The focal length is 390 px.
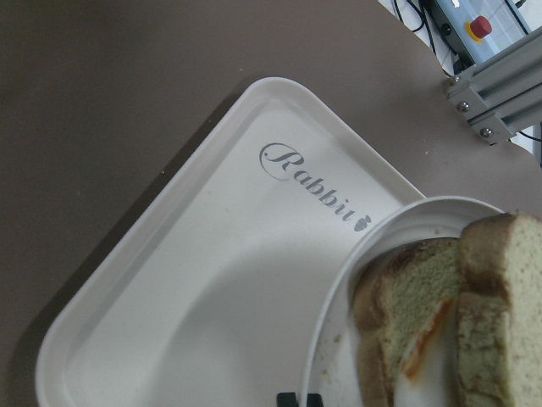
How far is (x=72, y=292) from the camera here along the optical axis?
17.0cm

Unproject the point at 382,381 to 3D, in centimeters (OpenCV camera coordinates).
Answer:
(4.3, 6.8, 15.1)

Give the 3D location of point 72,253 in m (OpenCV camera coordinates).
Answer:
(-0.088, 0.021, 0.175)

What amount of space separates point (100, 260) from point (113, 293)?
0.056 feet

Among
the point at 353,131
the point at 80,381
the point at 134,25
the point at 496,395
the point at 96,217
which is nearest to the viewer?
the point at 496,395

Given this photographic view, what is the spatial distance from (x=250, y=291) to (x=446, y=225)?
0.106m

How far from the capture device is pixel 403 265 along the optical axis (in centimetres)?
16.5

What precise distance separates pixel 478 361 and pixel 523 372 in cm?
1.3

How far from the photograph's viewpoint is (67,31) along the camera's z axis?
0.671 feet

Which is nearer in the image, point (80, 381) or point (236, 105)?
point (80, 381)

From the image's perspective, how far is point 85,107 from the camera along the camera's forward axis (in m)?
0.197

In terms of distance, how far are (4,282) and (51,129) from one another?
0.073 metres

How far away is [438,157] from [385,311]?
198 mm

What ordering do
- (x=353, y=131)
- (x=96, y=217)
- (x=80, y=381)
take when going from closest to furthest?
(x=80, y=381)
(x=96, y=217)
(x=353, y=131)

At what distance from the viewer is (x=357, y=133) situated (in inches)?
11.09

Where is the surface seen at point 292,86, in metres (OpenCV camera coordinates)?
(0.013, -0.076, 0.251)

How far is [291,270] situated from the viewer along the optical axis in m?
0.221

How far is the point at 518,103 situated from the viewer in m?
0.317

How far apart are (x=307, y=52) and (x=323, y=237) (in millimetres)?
137

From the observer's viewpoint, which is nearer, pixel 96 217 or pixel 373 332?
pixel 373 332

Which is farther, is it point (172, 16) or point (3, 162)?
point (172, 16)

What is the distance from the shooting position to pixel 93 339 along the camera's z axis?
166 millimetres

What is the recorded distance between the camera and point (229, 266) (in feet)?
0.673
